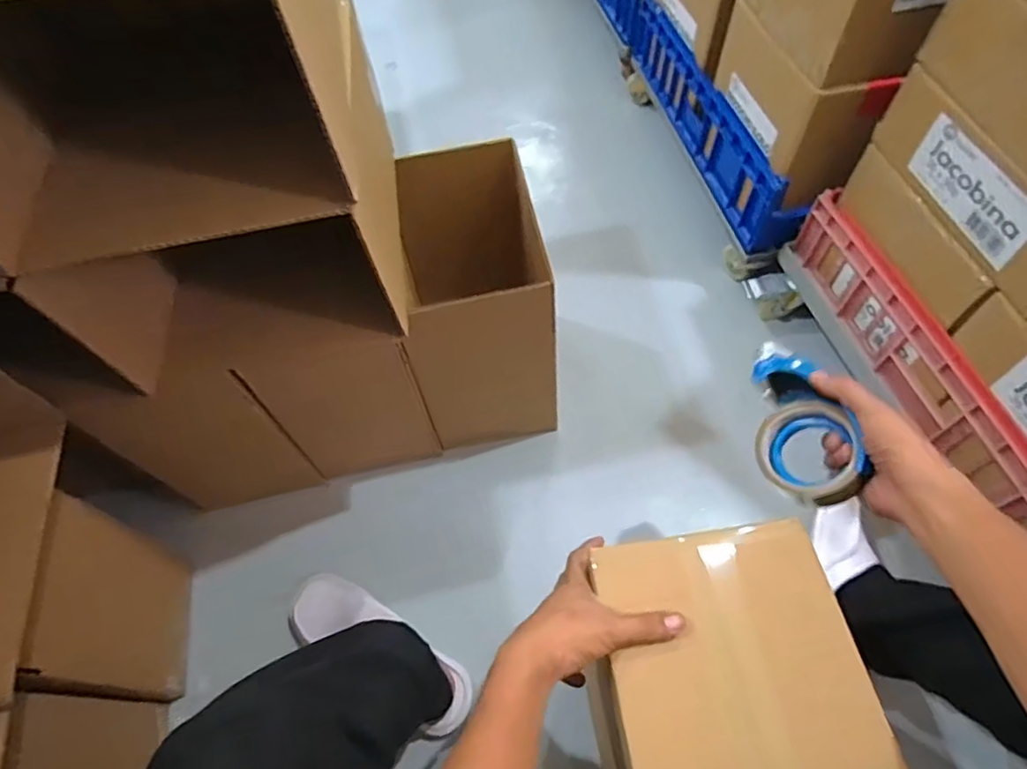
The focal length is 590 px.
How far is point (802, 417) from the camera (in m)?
0.55
